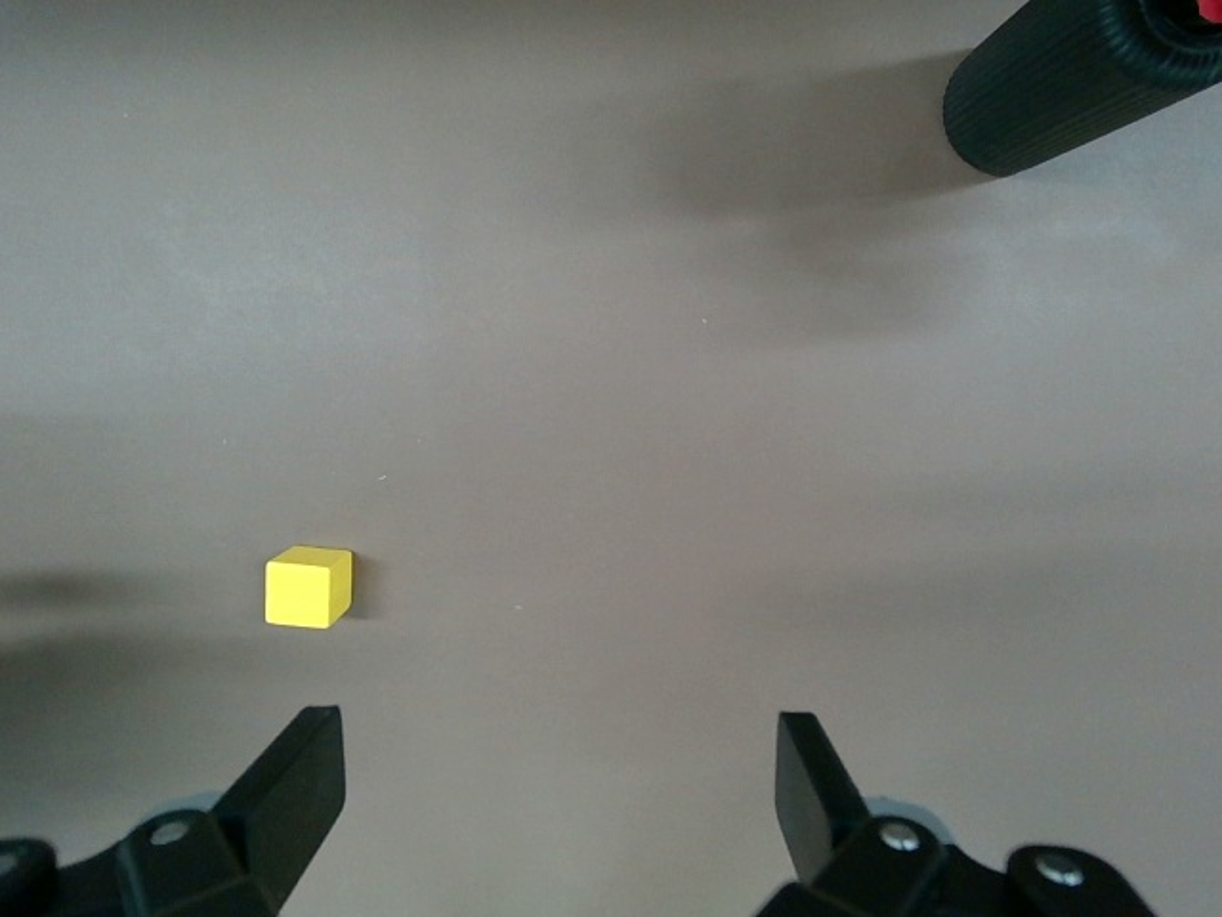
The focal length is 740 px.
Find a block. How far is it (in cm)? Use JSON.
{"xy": [308, 577], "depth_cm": 55.1}
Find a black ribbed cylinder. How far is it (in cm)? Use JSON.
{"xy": [1072, 71], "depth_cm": 38.9}
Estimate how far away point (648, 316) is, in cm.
57.2
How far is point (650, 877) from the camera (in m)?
0.645
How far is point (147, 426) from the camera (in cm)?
59.3
